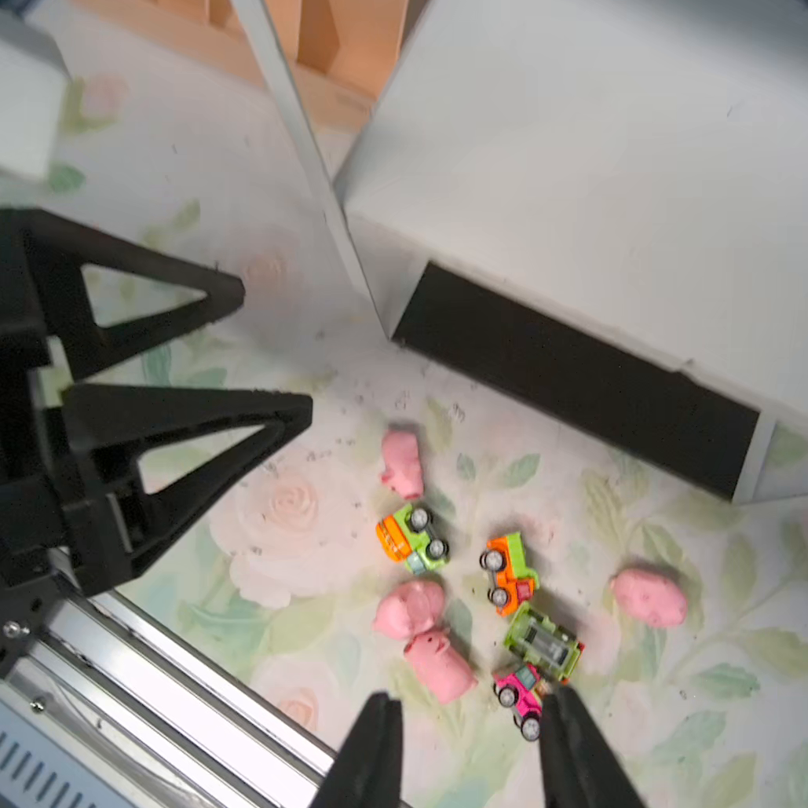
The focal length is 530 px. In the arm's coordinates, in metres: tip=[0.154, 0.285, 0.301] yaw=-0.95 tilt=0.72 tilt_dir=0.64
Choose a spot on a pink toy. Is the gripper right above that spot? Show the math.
Pink toy: pixel (443, 671)
Where the gripper would land: (463, 592)
Offset right in the image: about -0.013 m
Offset up in the image: about -0.045 m
Image right, in the arm's axes = (cos(yaw), sin(yaw)) = (cos(-0.95), sin(-0.95)) = (0.582, -0.813)
Image up, in the arm's axes = (-sin(yaw), cos(yaw)) = (0.813, 0.582)
Move = offset right * image right + offset up * image up = -0.013 * (0.582, -0.813) + (-0.045) * (0.813, 0.582) = (-0.044, -0.016) m
Goal = tip + move = (0.154, 0.285) + (-0.044, -0.016) = (0.110, 0.269) m
Distance to move = sqrt((-0.044)^2 + (-0.016)^2) = 0.047 m
Lined up (within 0.02 m)? 0.047 >= 0.02, so no
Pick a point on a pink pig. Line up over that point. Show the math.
Pink pig: pixel (400, 445)
Where the gripper would land: (463, 592)
Offset right in the image: about -0.048 m
Offset up in the image: about 0.098 m
Image right, in the arm's axes = (cos(yaw), sin(yaw)) = (cos(-0.95), sin(-0.95)) = (0.582, -0.813)
Image up, in the arm's axes = (-sin(yaw), cos(yaw)) = (0.813, 0.582)
Move = offset right * image right + offset up * image up = -0.048 * (0.582, -0.813) + 0.098 * (0.813, 0.582) = (0.052, 0.096) m
Goal = tip + move = (0.154, 0.285) + (0.052, 0.096) = (0.206, 0.381) m
Distance to move = sqrt(0.052^2 + 0.096^2) = 0.109 m
Already lined up (within 0.02 m)? 0.109 >= 0.02, so no
